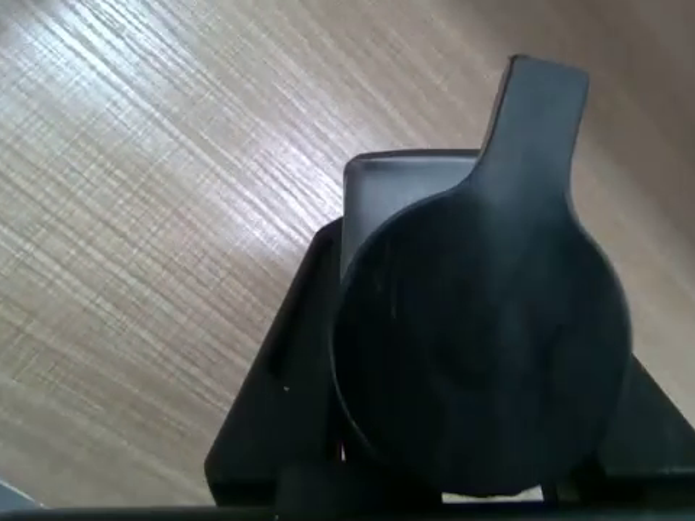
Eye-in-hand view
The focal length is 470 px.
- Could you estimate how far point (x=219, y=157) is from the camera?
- About 20.0 cm.
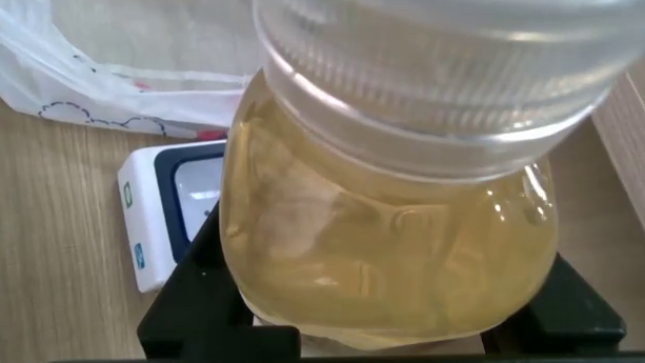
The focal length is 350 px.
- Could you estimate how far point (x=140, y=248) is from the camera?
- About 23.8 cm.
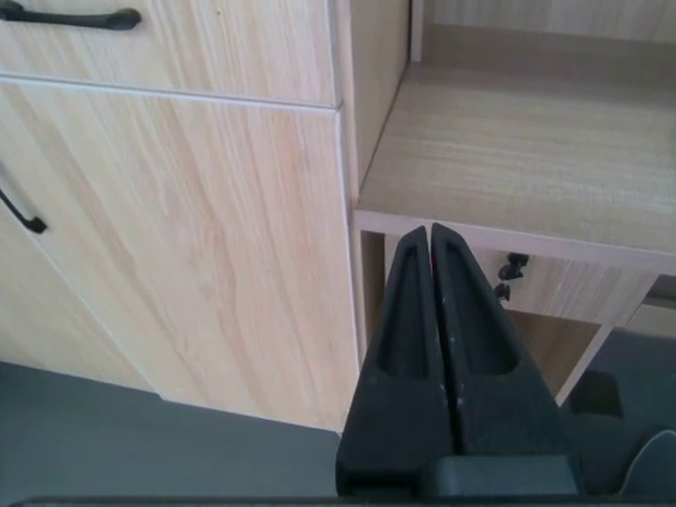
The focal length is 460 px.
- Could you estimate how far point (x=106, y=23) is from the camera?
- About 39.1 cm.
